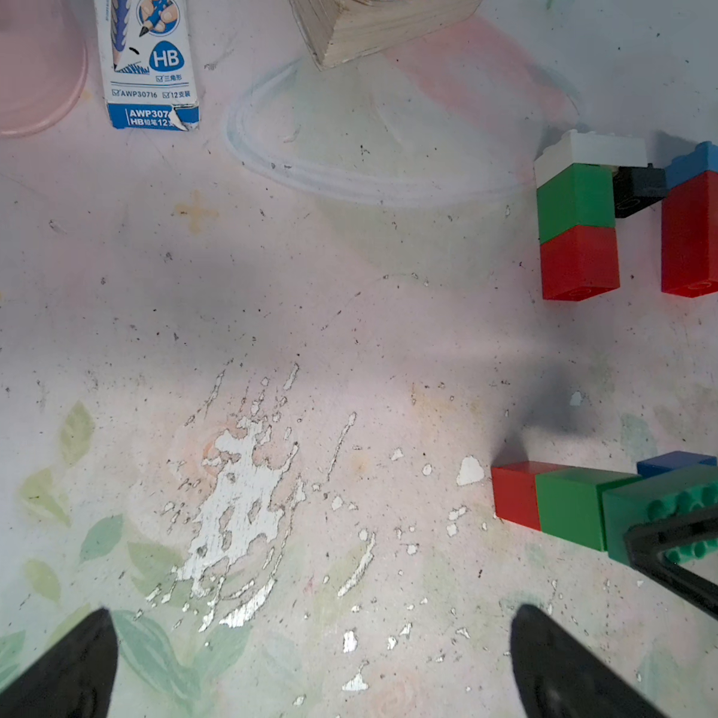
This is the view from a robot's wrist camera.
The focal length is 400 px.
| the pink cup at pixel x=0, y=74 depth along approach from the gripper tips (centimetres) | 15.8 |
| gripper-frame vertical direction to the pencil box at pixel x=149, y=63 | up |
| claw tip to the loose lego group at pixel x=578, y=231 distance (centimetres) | 28.1 |
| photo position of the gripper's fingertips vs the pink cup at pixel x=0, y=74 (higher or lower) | lower |
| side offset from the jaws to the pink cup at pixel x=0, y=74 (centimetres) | left: 14.0 |
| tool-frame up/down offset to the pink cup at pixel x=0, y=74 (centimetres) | up: 12.3 |
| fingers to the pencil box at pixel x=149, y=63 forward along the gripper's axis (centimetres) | 20.9 |
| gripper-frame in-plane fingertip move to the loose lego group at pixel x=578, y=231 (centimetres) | right: 17.4 and up: 5.3 |
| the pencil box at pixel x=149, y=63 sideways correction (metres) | left: 0.090 |
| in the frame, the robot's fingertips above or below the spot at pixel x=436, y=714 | above |
